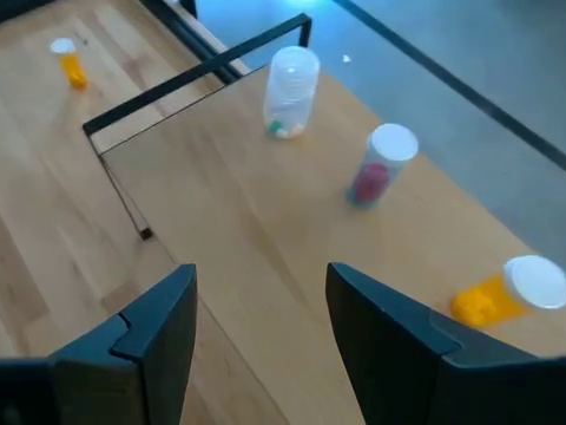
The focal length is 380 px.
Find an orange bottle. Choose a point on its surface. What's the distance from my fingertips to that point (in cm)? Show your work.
Where the fingertips would meet: at (268, 277), depth ≈ 10.9 cm
Orange bottle: at (528, 288), depth ≈ 18.0 cm
Ahead = object depth - fingertip depth = 18.0 - 10.9 = 7.1 cm
Right of the fingertips ≈ 13.1 cm
Down from the fingertips ≈ 1.8 cm
Distance = sqrt(ahead^2 + right^2 + down^2) = sqrt(7.1^2 + 13.1^2 + 1.8^2) = 15.0 cm
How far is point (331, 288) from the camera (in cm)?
10.2
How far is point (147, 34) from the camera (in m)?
0.56
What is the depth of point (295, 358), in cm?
22.3
